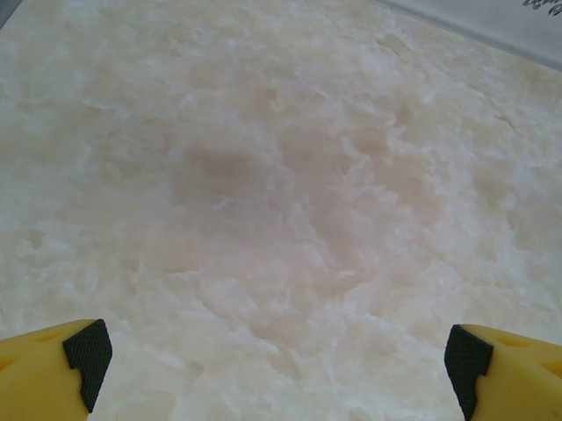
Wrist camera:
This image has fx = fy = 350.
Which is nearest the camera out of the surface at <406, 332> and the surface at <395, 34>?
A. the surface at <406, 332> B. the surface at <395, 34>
A
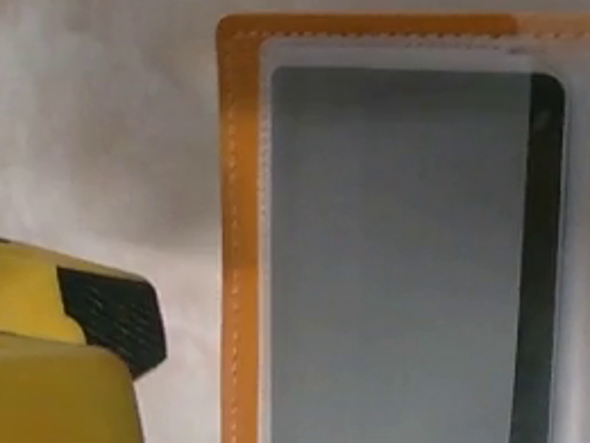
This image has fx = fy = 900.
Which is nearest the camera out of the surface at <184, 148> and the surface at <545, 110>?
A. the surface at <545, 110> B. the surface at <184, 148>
A
